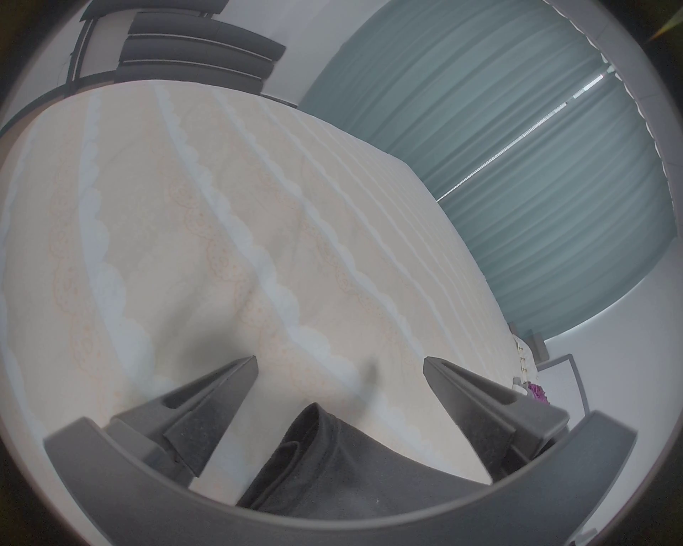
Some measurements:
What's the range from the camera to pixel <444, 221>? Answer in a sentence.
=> The depth of pixel <444, 221> is 83.4 centimeters.
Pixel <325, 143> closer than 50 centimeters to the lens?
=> yes
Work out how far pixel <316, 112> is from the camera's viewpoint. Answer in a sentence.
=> The z-distance from the camera to pixel <316, 112> is 154.9 centimeters.
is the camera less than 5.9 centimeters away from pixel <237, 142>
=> no
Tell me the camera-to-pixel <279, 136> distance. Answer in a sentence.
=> Looking through the camera, pixel <279, 136> is about 20.0 centimeters away.
